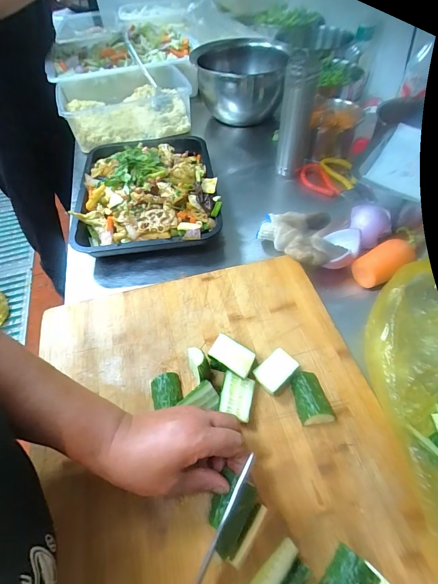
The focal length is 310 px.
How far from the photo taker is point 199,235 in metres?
0.529

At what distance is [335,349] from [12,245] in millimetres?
1961

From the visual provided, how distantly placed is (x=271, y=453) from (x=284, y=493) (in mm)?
38

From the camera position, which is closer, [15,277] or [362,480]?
[362,480]

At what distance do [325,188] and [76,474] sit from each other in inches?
25.88

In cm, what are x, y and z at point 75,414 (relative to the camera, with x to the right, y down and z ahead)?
(-12.7, 10.8, 27.7)

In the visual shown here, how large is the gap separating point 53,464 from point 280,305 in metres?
0.337

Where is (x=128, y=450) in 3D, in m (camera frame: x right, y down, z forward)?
(-0.079, 0.138, 0.273)

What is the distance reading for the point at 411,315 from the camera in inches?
17.48

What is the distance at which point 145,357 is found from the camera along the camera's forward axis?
0.411m

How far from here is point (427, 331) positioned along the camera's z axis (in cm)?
43.3

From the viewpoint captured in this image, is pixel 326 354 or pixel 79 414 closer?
pixel 79 414

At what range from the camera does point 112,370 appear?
1.329 feet

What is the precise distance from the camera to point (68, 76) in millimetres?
945

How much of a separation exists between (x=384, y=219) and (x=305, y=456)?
411 mm

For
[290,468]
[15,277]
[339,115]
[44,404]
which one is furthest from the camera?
[15,277]

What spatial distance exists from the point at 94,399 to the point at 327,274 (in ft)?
1.307

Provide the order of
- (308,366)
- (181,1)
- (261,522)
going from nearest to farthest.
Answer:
1. (261,522)
2. (308,366)
3. (181,1)

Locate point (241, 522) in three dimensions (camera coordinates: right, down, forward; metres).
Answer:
(0.021, 0.221, 0.301)

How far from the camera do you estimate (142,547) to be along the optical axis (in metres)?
0.303

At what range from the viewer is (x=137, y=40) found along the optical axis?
1.109 meters

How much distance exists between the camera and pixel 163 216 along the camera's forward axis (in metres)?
0.536

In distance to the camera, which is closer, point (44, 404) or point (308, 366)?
point (44, 404)
